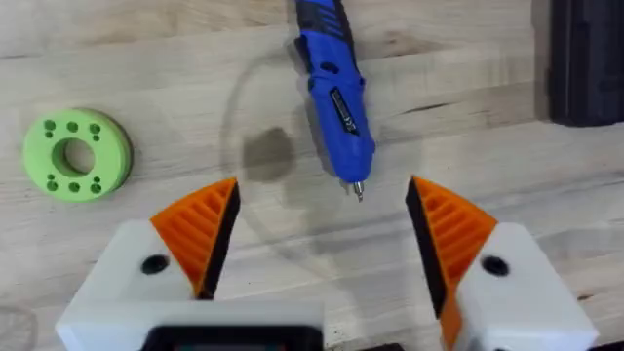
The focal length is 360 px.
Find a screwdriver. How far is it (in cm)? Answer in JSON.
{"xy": [324, 43], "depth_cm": 32.3}
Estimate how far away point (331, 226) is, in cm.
39.3
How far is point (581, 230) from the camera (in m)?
0.433
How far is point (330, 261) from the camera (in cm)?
40.1
